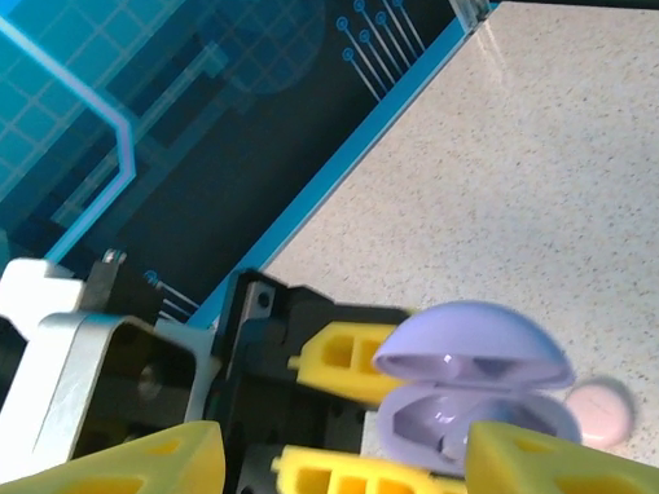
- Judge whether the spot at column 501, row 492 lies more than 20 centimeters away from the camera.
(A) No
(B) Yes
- (A) No
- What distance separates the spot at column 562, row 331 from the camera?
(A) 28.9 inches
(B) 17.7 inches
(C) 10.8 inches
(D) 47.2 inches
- (B) 17.7 inches
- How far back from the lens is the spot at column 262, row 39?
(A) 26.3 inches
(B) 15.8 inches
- (A) 26.3 inches
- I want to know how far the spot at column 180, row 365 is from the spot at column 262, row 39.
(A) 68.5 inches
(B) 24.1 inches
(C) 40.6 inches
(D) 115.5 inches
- (B) 24.1 inches
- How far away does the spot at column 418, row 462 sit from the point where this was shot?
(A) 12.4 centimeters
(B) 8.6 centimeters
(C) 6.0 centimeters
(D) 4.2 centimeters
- (A) 12.4 centimeters
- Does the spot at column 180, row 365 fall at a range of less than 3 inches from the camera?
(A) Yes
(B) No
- (B) No
